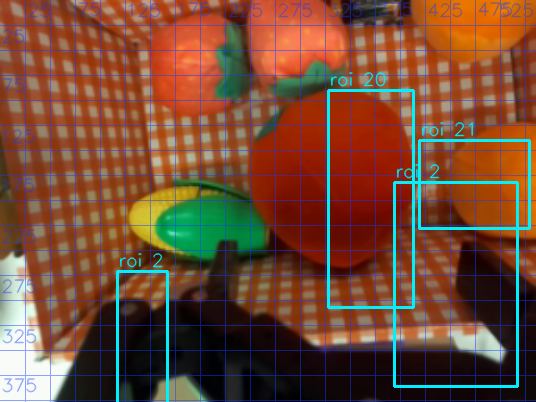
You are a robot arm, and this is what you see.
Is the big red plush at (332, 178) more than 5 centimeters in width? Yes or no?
Yes.
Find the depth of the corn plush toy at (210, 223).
Close to 20.9 centimeters.
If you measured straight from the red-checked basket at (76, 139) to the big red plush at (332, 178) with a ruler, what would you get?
Around 12.2 centimeters, point to point.
